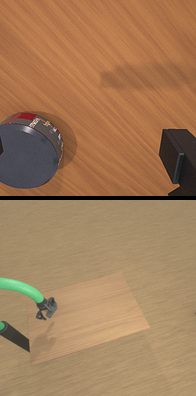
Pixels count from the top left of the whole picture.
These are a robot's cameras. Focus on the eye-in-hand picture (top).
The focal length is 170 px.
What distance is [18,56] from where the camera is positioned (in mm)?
182

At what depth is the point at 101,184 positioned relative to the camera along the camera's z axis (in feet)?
0.77

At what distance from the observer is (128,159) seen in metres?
0.22

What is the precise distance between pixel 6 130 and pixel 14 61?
0.240 feet

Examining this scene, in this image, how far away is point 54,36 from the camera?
0.17m

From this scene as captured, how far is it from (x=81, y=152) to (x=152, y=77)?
0.13m

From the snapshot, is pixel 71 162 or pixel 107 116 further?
pixel 71 162

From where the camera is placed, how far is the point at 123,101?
193mm

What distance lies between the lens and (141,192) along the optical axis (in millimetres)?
235

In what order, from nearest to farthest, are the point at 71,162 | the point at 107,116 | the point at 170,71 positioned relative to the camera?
the point at 170,71 < the point at 107,116 < the point at 71,162

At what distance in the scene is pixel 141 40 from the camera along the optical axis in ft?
0.56

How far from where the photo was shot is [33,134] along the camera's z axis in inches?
6.78

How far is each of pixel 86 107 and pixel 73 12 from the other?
98mm

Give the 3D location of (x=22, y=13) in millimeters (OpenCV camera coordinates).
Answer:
(-73, -82, 168)

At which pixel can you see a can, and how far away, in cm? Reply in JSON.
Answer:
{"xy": [27, 151], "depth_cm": 17.9}

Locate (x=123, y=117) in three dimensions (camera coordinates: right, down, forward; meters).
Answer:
(0.030, 0.022, 0.199)

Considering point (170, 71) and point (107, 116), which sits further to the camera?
point (107, 116)

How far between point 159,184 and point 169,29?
193 mm
